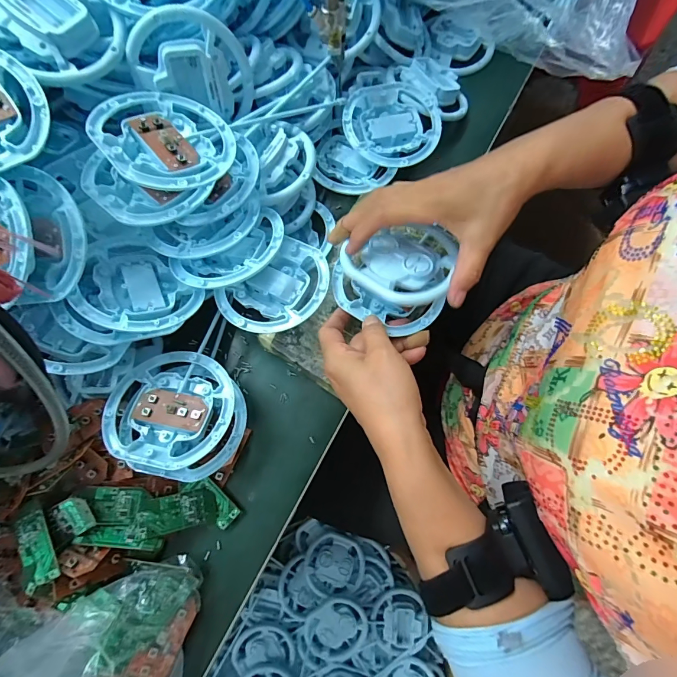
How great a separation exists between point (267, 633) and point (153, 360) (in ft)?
1.914

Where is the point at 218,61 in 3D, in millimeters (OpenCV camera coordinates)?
(-103, -238, 321)

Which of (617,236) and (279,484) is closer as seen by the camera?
(617,236)

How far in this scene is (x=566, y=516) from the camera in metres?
0.190

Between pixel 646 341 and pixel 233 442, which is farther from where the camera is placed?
pixel 233 442

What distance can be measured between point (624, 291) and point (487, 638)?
0.217 meters

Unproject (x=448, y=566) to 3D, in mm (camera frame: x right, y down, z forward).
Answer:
(71, 147, 240)

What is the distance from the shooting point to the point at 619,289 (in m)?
0.208

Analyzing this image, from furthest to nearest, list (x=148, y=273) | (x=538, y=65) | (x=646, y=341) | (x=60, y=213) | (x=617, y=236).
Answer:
(x=538, y=65)
(x=148, y=273)
(x=60, y=213)
(x=617, y=236)
(x=646, y=341)

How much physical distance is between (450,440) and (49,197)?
442 millimetres

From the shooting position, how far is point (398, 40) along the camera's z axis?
0.434 meters

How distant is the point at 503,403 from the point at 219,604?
298mm

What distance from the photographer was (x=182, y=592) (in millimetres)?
306

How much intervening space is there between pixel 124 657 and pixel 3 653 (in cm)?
10.0

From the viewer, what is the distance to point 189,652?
0.998ft

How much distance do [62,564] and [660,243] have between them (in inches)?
17.80

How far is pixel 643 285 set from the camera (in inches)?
7.82

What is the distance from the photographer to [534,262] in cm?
53.6

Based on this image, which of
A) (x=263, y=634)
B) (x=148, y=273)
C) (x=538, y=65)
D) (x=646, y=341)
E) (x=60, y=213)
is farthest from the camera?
(x=263, y=634)

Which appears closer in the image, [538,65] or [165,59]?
[165,59]

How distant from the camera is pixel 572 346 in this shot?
221 mm

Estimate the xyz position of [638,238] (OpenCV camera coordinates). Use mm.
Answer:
(169, -56, 210)

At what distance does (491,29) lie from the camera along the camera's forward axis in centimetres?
46.9
